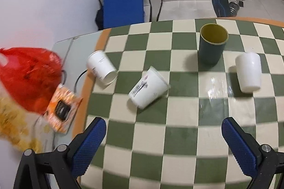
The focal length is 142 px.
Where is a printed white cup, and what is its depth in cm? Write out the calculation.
Location: (148, 89)
Edges: (136, 106), (161, 75)
Size in the image = √((161 - 136)² + (106 - 75)²) = 40 px
Physical size ≈ 9.3 cm
Depth = focal length × physical size / size in the image = 142 × 9.3 / 40 = 33.0 cm
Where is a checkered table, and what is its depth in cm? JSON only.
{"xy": [180, 153], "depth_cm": 29.9}
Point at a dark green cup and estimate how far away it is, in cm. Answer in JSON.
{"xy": [213, 44], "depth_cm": 29.8}
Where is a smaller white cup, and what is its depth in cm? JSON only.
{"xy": [101, 68], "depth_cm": 36.8}
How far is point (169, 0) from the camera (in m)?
0.99
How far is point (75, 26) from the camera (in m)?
0.73
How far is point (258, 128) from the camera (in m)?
0.29
